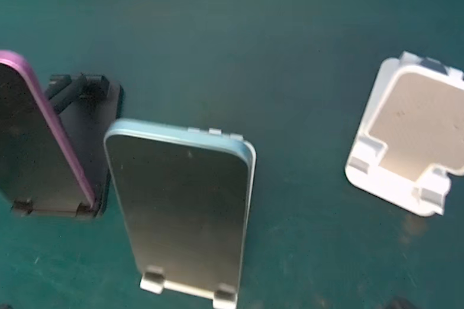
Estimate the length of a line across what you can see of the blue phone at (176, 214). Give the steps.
Real size ≈ 6.8 cm
Edge pixels: (119, 207), (247, 224)
Apparent size = sqrt((247 - 119)^2 + (224 - 207)^2) = 129 px
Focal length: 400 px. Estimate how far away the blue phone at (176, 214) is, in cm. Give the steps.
Depth = focal length * real size / apparent size = 400 * 6.8 / 129 = 21.1 cm
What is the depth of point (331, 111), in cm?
33.5
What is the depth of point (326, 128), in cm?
32.9
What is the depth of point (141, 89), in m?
0.369
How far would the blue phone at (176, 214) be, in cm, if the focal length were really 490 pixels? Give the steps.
Depth = focal length * real size / apparent size = 490 * 6.8 / 129 = 25.8 cm
